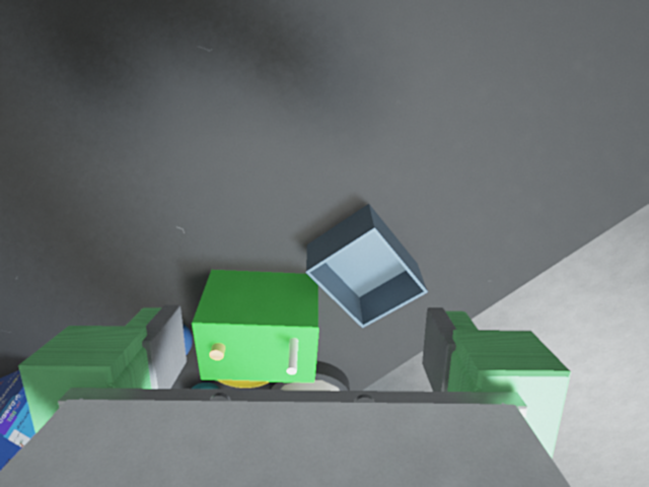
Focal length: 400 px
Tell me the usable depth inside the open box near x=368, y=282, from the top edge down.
0.037 metres
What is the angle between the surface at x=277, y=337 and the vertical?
90°
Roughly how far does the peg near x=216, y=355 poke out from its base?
0.008 metres
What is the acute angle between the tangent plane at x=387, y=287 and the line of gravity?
1°
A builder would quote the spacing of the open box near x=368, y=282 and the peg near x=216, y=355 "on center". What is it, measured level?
0.126 metres
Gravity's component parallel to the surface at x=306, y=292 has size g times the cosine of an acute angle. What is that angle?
0°
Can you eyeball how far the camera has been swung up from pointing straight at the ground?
33°
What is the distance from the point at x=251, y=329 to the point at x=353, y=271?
0.105 metres
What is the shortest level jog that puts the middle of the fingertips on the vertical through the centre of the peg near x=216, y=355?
0.155 metres
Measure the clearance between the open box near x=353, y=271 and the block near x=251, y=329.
0.012 metres
